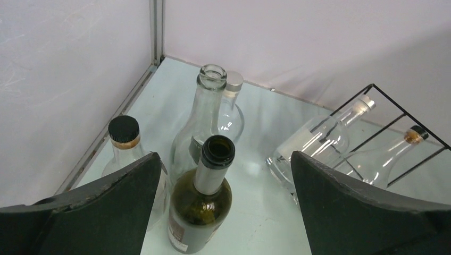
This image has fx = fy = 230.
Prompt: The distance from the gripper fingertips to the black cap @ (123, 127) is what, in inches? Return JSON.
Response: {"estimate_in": 5}

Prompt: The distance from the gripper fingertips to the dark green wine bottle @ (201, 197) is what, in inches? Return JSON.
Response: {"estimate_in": 4}

